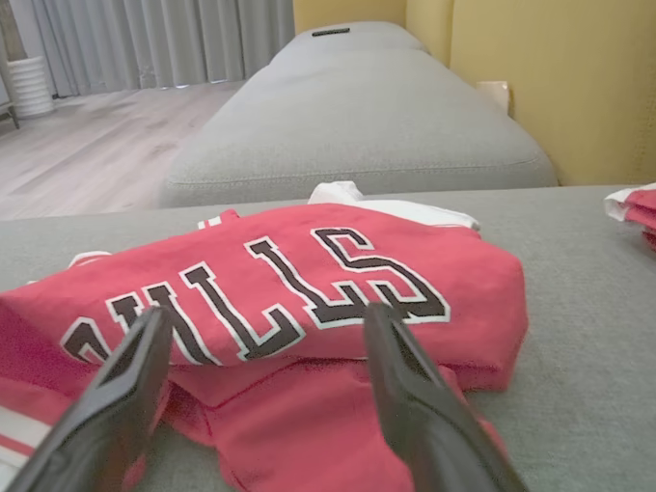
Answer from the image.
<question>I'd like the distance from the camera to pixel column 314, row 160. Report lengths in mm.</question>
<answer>654 mm.</answer>
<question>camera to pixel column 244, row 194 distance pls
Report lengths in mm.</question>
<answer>640 mm.</answer>
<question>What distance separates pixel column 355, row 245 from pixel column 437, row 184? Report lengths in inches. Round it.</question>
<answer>17 in.</answer>
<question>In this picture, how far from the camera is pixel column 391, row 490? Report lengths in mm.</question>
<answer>165 mm.</answer>
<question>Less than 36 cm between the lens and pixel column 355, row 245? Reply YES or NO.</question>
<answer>YES.</answer>
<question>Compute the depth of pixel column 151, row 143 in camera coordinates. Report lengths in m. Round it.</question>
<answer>2.21 m.</answer>
